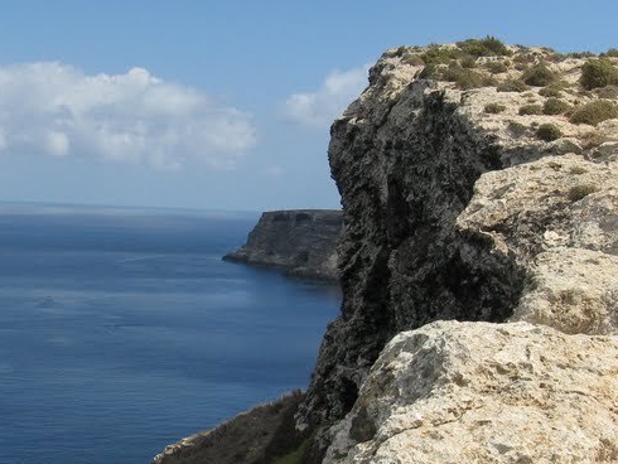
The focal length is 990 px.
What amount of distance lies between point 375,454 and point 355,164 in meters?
34.9

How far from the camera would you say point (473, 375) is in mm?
14831

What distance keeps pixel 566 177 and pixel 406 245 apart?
13.1 meters

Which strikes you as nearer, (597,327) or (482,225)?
(597,327)

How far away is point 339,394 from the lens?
156 ft

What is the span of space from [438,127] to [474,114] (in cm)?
291

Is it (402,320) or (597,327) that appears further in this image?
(402,320)

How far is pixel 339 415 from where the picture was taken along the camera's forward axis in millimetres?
47078

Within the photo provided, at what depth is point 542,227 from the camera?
75.7 ft

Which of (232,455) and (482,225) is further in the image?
(232,455)

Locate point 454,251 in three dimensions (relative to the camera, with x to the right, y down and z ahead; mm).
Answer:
(3542, 505, 24807)

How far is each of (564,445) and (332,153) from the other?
37.8 m

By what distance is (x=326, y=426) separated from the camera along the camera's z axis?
4536 centimetres

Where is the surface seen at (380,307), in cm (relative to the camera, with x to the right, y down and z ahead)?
(321, 343, 4550)

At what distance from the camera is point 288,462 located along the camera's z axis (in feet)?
161

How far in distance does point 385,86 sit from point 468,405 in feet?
111

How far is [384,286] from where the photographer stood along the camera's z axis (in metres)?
45.3

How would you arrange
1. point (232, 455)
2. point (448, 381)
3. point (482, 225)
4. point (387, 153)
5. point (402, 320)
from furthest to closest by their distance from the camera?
point (232, 455) > point (387, 153) > point (402, 320) > point (482, 225) > point (448, 381)

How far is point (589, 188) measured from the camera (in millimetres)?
24064

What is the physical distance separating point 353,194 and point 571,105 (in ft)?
48.3

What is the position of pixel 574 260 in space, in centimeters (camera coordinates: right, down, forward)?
(512, 58, 1983)

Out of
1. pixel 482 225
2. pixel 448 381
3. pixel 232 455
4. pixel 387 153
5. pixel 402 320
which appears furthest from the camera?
pixel 232 455

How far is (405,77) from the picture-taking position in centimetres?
4674
